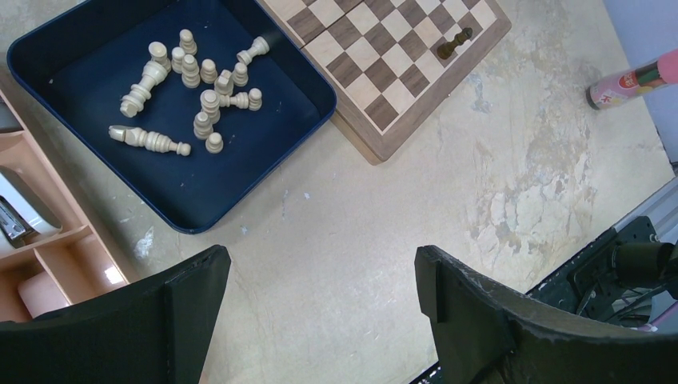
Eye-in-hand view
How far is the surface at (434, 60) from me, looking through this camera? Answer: Estimated at 0.406 meters.
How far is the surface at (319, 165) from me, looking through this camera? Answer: Estimated at 0.366 meters.
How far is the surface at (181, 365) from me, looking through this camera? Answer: Estimated at 0.103 meters.
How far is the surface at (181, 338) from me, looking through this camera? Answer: Estimated at 0.102 meters.
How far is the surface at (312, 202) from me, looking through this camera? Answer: Estimated at 0.358 meters.
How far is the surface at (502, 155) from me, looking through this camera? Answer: Estimated at 0.459 meters.
